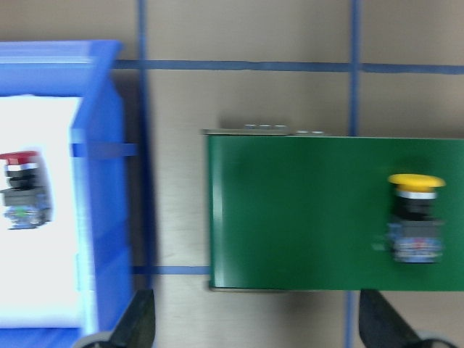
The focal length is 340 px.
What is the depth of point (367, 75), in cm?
37.7
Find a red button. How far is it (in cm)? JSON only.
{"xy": [23, 191], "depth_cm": 35.0}
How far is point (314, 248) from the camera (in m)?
0.325
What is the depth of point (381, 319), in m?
0.123
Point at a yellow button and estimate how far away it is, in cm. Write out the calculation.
Pixel: (415, 218)
Endpoints: (414, 263), (416, 174)
Span in the image = sqrt((416 - 414)^2 + (263 - 174)^2) = 89 px
Physical span: about 8.4 cm
Distance = focal length * physical span / span in the image = 340 * 8.4 / 89 = 32.1 cm
